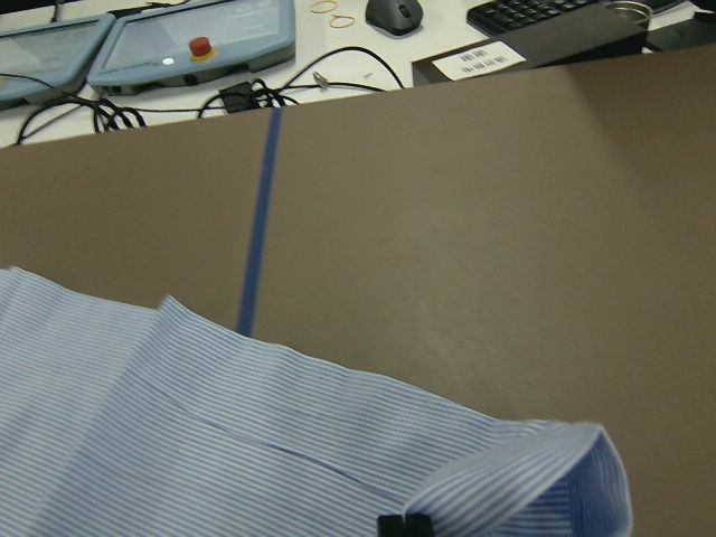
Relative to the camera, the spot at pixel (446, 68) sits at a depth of 53.4 cm.
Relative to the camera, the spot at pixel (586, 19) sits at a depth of 55.8 cm.
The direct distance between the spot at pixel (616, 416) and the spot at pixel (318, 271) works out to 18.0 cm.
